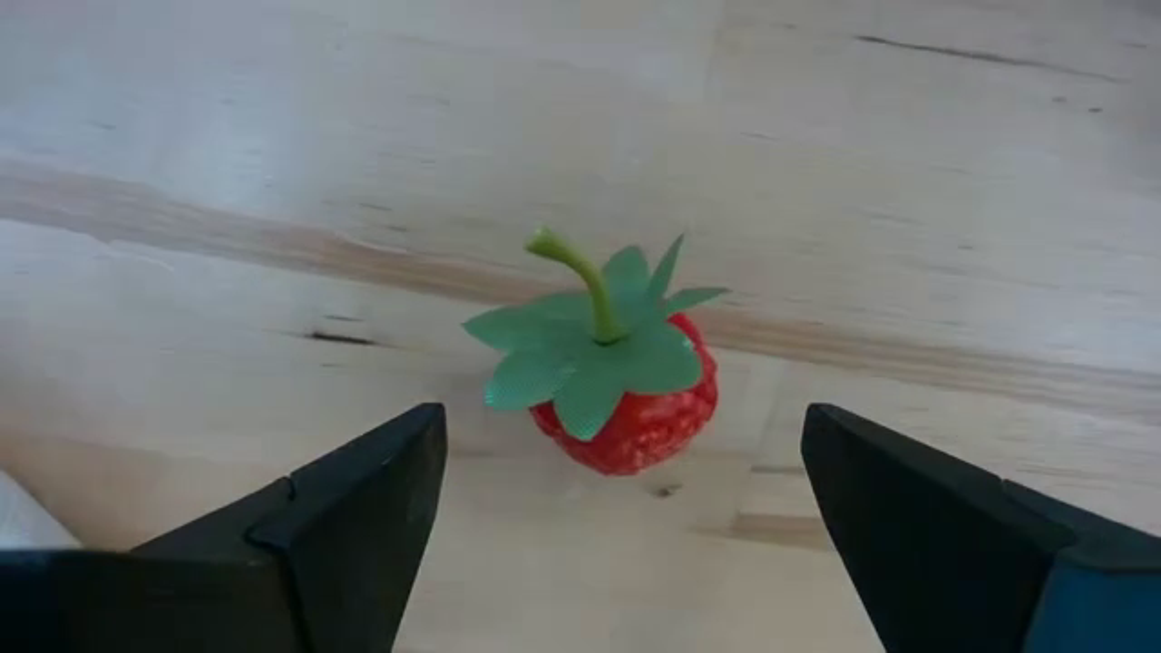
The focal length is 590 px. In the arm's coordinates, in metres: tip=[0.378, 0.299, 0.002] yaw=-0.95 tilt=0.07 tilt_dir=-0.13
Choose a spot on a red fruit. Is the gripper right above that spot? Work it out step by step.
Red fruit: at (655, 423)
Where the gripper would land: (639, 434)
Offset right in the image: about 0.001 m
Offset up in the image: about 0.009 m
Image right, in the arm's axes = (cos(yaw), sin(yaw)) = (cos(-0.95), sin(-0.95)) = (0.582, -0.813)
Image up, in the arm's axes = (-sin(yaw), cos(yaw)) = (0.813, 0.582)
Move = offset right * image right + offset up * image up = 0.001 * (0.582, -0.813) + 0.009 * (0.813, 0.582) = (0.008, 0.004) m
New position = tip + move = (0.378, 0.299) + (0.008, 0.004) = (0.386, 0.303) m
Length of the move = sqrt(0.008^2 + 0.004^2) = 0.009 m
Lined up (within 0.02 m)? 0.009 < 0.02, so yes
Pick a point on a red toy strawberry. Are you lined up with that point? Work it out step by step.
Red toy strawberry: at (606, 369)
Where the gripper would land: (639, 434)
Offset right in the image: about -0.007 m
Offset up in the image: about 0.019 m
Image right, in the arm's axes = (cos(yaw), sin(yaw)) = (cos(-0.95), sin(-0.95)) = (0.582, -0.813)
Image up, in the arm's axes = (-sin(yaw), cos(yaw)) = (0.813, 0.582)
Move = offset right * image right + offset up * image up = -0.007 * (0.582, -0.813) + 0.019 * (0.813, 0.582) = (0.011, 0.017) m
New position = tip + move = (0.378, 0.299) + (0.011, 0.017) = (0.389, 0.316) m
Length of the move = sqrt(0.011^2 + 0.017^2) = 0.02025 m
Lined up (within 0.02 m)? 0.02025 >= 0.02, so no
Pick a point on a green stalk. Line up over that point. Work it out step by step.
Green stalk: at (606, 327)
Where the gripper would land: (639, 434)
Offset right in the image: about -0.007 m
Offset up in the image: about 0.023 m
Image right, in the arm's axes = (cos(yaw), sin(yaw)) = (cos(-0.95), sin(-0.95)) = (0.582, -0.813)
Image up, in the arm's axes = (-sin(yaw), cos(yaw)) = (0.813, 0.582)
Move = offset right * image right + offset up * image up = -0.007 * (0.582, -0.813) + 0.023 * (0.813, 0.582) = (0.015, 0.019) m
New position = tip + move = (0.378, 0.299) + (0.015, 0.019) = (0.393, 0.318) m
Length of the move = sqrt(0.015^2 + 0.019^2) = 0.024 m
Lined up already (within 0.02 m)? 0.024 >= 0.02, so no
